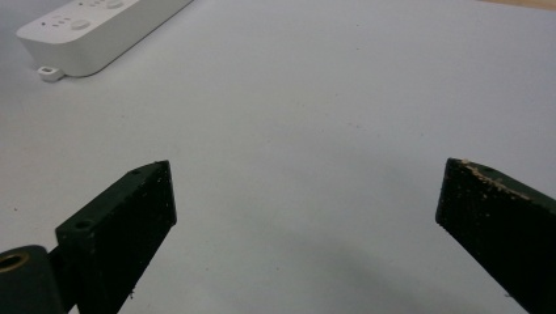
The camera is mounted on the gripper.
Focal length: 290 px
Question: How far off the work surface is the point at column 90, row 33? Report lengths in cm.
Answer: Its height is 2.9 cm.

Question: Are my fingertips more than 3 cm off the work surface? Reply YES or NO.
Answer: YES

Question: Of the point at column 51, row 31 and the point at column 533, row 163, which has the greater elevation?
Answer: The point at column 51, row 31 is higher.

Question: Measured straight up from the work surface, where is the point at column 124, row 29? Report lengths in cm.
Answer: It's 1.7 cm up.

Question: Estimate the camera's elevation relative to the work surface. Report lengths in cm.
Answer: The camera is at 13.2 cm.

